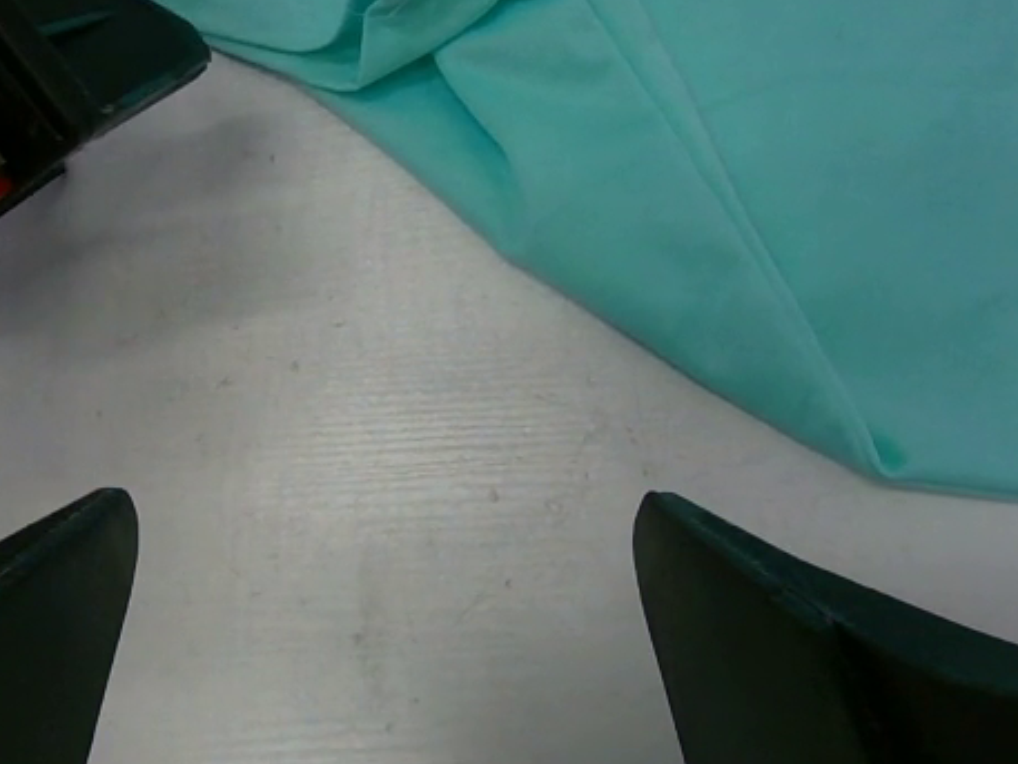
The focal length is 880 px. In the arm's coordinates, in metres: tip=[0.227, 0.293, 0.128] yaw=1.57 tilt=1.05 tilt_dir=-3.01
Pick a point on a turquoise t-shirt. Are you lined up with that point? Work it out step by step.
Turquoise t-shirt: at (774, 103)
Spot straight below the gripper: (461, 517)
Offset right in the image ≈ 0.100 m
Offset up in the image ≈ 0.128 m
Image right, in the arm's axes = (cos(yaw), sin(yaw)) = (cos(1.57), sin(1.57)) = (0.001, 1.000)
Image up, in the arm's axes = (-sin(yaw), cos(yaw)) = (-1.000, 0.001)
Move = offset right × image right + offset up × image up = 0.100 × (0.001, 1.000) + 0.128 × (-1.000, 0.001) = (-0.128, 0.100) m
Goal = tip + move = (0.227, 0.293) + (-0.128, 0.100) = (0.099, 0.393) m
Length of the move = √((-0.128)² + 0.100²) = 0.162 m
Lined up (within 0.02 m)? 0.162 ≥ 0.02, so no
